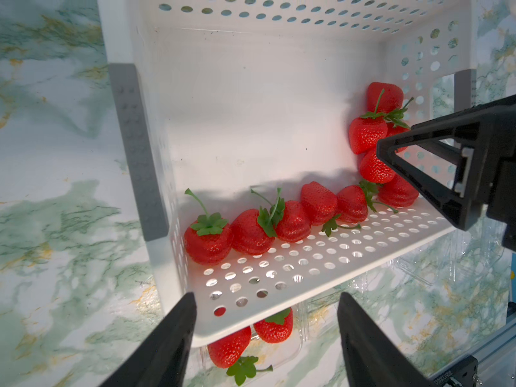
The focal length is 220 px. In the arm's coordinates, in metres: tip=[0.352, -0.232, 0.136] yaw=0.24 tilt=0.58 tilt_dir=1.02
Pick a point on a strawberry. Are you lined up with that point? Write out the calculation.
Strawberry: pixel (208, 235)
Going straight down, the gripper lands at: (216, 242)
Error right in the image ≈ -0.006 m
Error up in the image ≈ 0.006 m
Image right, in the arm's axes = (cos(yaw), sin(yaw)) = (cos(0.24), sin(0.24)) = (0.971, 0.238)
Image up, in the arm's axes = (-sin(yaw), cos(yaw)) = (-0.238, 0.971)
Move = error right * image right + error up * image up = -0.006 * (0.971, 0.238) + 0.006 * (-0.238, 0.971) = (-0.007, 0.004) m
Target = tip + move = (0.352, -0.232) + (-0.007, 0.004) = (0.345, -0.228) m
Distance to move = sqrt((-0.007)^2 + 0.004^2) = 0.008 m
Lined up (within 0.02 m)? 0.008 < 0.02, so yes
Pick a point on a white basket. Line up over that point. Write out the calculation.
White basket: pixel (253, 87)
Going straight down, the gripper lands at: (216, 242)
Error right in the image ≈ 0.044 m
Error up in the image ≈ 0.127 m
Image right, in the arm's axes = (cos(yaw), sin(yaw)) = (cos(0.24), sin(0.24)) = (0.971, 0.238)
Image up, in the arm's axes = (-sin(yaw), cos(yaw)) = (-0.238, 0.971)
Move = error right * image right + error up * image up = 0.044 * (0.971, 0.238) + 0.127 * (-0.238, 0.971) = (0.012, 0.134) m
Target = tip + move = (0.352, -0.232) + (0.012, 0.134) = (0.364, -0.098) m
Distance to move = sqrt(0.012^2 + 0.134^2) = 0.135 m
Lined up before the move (within 0.02 m)? 0.135 >= 0.02, so no
